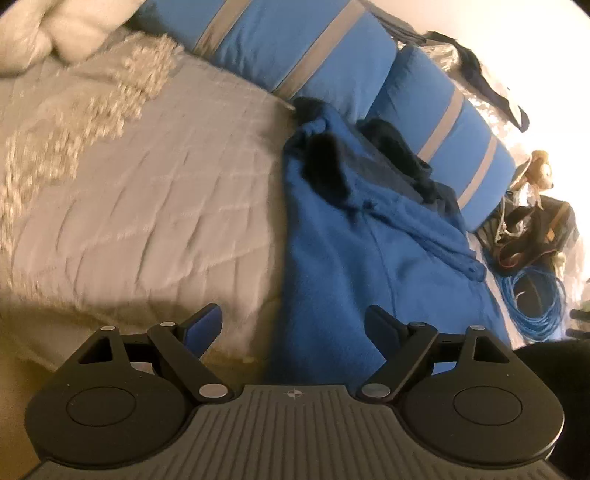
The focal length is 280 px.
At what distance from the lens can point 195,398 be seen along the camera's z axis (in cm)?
5.7

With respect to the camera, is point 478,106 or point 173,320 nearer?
point 173,320

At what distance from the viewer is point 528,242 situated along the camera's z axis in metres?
0.683

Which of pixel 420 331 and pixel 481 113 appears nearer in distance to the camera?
pixel 420 331

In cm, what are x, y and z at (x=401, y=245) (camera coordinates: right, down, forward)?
(13.9, -0.2, 33.9)

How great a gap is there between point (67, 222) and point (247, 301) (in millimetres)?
140

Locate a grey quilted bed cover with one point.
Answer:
(148, 192)

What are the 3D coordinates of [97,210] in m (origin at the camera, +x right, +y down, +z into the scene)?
(-0.138, -0.026, 0.157)

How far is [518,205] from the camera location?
73.3 cm

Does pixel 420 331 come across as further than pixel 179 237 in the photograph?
No

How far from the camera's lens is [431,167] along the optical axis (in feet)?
2.113

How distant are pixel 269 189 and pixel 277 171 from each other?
44 mm

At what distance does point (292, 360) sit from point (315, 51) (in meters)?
0.548

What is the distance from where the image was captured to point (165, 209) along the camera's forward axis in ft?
0.633

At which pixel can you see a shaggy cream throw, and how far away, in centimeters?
[85, 107], 18.7 centimeters

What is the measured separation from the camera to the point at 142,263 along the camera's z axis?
16.0cm

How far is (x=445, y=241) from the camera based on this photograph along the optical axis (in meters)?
0.434

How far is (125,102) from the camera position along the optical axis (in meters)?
0.228

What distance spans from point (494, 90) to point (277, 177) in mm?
797

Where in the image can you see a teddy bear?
[538,170]
